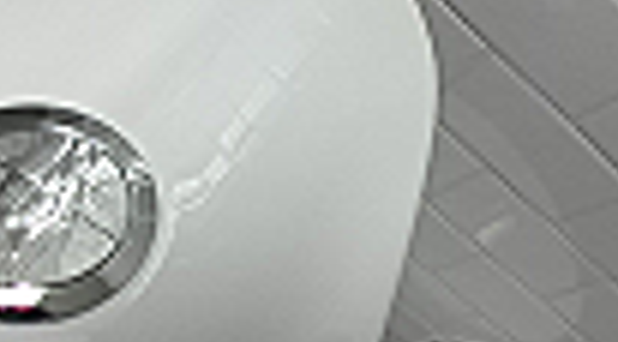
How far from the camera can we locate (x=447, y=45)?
1.188ft

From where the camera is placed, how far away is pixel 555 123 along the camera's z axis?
0.361m

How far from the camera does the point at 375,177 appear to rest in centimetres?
22.3

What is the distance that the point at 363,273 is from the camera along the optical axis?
20.1 cm

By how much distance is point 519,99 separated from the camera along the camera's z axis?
36.3cm

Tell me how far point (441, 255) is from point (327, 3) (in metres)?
0.339

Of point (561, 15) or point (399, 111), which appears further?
point (561, 15)

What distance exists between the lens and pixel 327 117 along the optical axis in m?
0.221

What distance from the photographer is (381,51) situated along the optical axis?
25.4 cm

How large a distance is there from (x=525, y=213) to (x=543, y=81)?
5.08 inches

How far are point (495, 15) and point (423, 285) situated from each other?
0.326 meters

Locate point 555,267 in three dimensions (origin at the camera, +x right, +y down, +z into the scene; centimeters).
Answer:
(21.5, 8.4, 45.7)

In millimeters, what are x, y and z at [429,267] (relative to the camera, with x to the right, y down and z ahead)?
(123, 98, 543)

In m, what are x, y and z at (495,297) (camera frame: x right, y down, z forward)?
(0.186, 0.126, 0.527)

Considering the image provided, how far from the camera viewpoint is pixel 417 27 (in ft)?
0.906

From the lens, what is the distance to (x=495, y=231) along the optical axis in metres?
0.461

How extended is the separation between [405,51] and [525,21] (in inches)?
4.44

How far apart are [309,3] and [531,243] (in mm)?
317

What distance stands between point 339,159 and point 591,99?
215mm
